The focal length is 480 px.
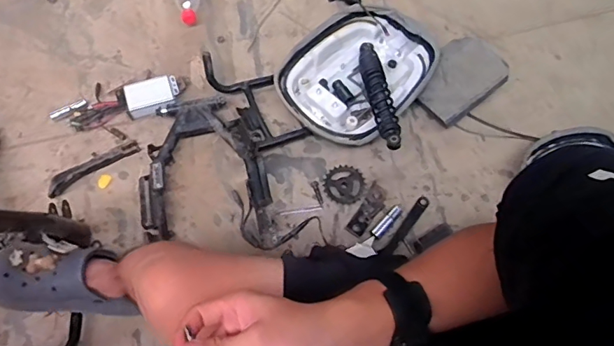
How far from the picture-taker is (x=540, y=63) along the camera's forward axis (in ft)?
3.51

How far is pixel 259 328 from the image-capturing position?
1.234 feet

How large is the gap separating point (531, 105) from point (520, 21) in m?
0.21

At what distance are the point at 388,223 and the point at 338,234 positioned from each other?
0.10 m

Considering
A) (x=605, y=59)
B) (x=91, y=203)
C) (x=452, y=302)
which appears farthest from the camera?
(x=605, y=59)

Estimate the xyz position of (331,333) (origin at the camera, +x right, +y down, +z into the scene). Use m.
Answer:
(0.019, 0.130, 0.388)

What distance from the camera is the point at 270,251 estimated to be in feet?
3.07

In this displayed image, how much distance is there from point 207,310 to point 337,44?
2.612 ft

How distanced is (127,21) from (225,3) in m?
0.23

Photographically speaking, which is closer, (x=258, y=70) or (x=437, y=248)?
(x=437, y=248)

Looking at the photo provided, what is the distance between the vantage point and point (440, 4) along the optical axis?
1139mm

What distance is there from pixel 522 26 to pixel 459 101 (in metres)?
0.28

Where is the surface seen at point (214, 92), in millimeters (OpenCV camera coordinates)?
(-204, -176, 1056)

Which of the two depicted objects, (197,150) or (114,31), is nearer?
(197,150)

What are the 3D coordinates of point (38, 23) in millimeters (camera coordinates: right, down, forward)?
(-620, -345, 1111)

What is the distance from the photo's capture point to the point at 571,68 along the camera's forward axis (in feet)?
3.47

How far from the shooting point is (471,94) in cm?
99.6

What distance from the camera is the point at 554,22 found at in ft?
3.69

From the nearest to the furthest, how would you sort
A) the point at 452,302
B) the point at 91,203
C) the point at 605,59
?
the point at 452,302 < the point at 91,203 < the point at 605,59

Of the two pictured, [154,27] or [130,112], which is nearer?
[130,112]

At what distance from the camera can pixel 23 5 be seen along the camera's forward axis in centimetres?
112.3

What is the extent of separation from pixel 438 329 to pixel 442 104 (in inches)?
25.88

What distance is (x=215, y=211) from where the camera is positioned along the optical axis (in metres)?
0.97
